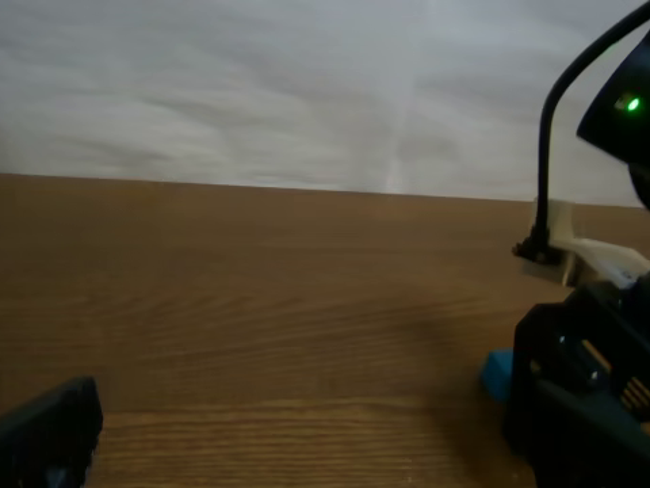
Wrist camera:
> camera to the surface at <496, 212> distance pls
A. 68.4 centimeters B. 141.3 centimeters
A. 68.4 centimeters
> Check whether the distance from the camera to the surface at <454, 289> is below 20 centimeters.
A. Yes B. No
B. No
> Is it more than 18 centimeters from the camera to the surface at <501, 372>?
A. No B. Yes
B. Yes
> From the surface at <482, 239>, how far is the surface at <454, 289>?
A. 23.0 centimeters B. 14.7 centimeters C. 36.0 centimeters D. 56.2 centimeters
B. 14.7 centimeters
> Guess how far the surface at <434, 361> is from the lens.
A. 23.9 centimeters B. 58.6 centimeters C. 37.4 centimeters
C. 37.4 centimeters
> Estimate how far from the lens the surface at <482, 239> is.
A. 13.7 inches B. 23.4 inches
B. 23.4 inches
